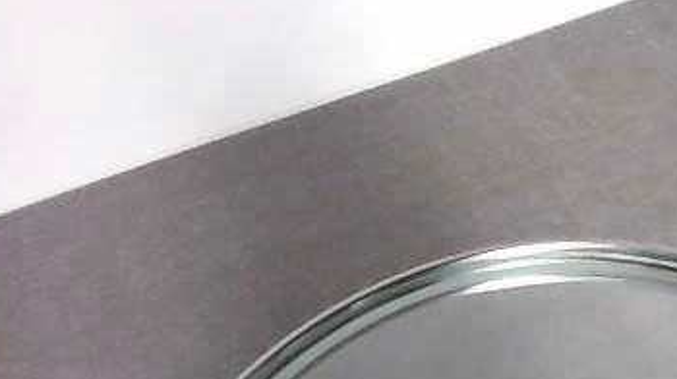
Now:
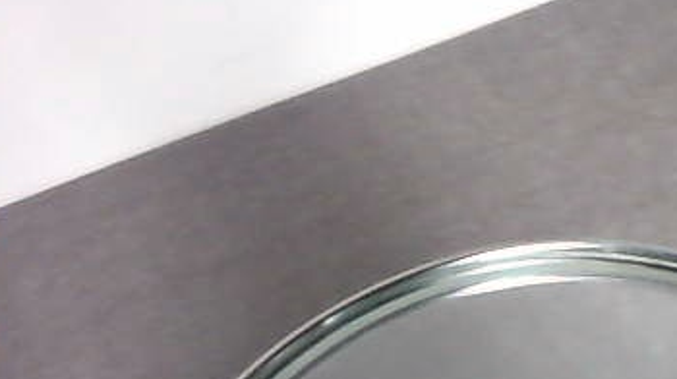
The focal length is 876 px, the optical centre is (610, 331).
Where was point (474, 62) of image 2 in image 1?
[557, 58]
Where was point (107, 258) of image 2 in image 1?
[199, 237]
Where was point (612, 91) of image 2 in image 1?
out of view
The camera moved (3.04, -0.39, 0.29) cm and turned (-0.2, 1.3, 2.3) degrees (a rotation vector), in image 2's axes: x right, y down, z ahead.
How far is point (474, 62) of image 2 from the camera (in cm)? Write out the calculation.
Same point in image 1: (557, 58)
Lens distortion: small
With the camera's turn undone = (557, 58) rotated by (0.2, -1.3, -2.3) degrees = (526, 57)
Disparity in x = 526 − 474 = 52 px
Pixels from centre = 526 − 610 = -84 px
Depth = (focal length × move right − pixels from centre × move ahead) / disparity = (876 × 3.04 − (-84) × 0.29) / 52 = (2663.04 − (-24.36)) / 52 = 2687.4 / 52 = 51.7 cm
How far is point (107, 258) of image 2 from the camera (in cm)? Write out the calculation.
Same point in image 1: (199, 237)
Lens distortion: small
With the camera's turn undone = (199, 237) rotated by (0.2, -1.3, -2.3) degrees = (171, 250)
Disparity in x = 171 − 107 = 64 px
Pixels from centre = 171 − 610 = -439 px
Depth = (focal length × move right − pixels from centre × move ahead) / disparity = (876 × 3.04 − (-439) × 0.29) / 64 = (2663.04 − (-127.31)) / 64 = 2790.35 / 64 = 43.6 cm
